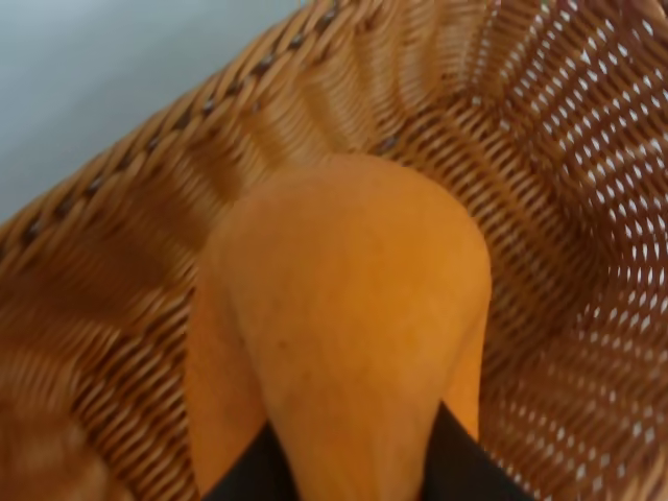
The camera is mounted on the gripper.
1. the spot at (266, 60) further from lens than the spot at (477, 65)
Yes or no?
no
2. Range to the spot at (158, 50)? Reply in plain English.
In this image, the depth of the spot at (158, 50) is roughly 11.2 inches.
3. Check which of the spot at (91, 211) and the spot at (492, 263) is farther from the camera. Reply in plain English.
Of the spot at (91, 211) and the spot at (492, 263), the camera is farther from the spot at (492, 263).
4. How much farther from the camera is the spot at (643, 48) than the spot at (92, 191)? Reply in plain English.
Subtracting the depth of the spot at (92, 191) from that of the spot at (643, 48) gives 1.5 inches.
5. Please estimate how far the spot at (643, 48) lies from the spot at (477, 65). Reply in plain English.
A string stretched from the spot at (643, 48) to the spot at (477, 65) would measure 2.7 inches.
6. How much distance lies between the spot at (91, 211) and the spot at (158, 50), point to point? Reply in plain English.
The 3D distance between the spot at (91, 211) and the spot at (158, 50) comes to 4.7 inches.
